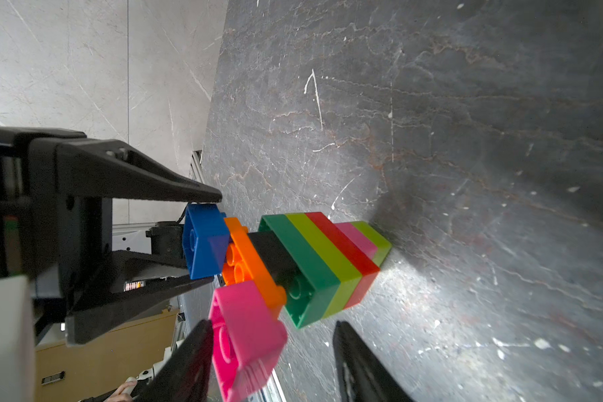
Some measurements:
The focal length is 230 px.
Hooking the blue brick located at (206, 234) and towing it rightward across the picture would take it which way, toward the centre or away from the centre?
toward the centre

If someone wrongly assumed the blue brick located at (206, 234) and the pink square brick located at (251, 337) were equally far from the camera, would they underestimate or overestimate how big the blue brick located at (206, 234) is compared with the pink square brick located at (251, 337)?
underestimate

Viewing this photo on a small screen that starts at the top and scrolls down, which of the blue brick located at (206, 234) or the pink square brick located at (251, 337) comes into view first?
the blue brick

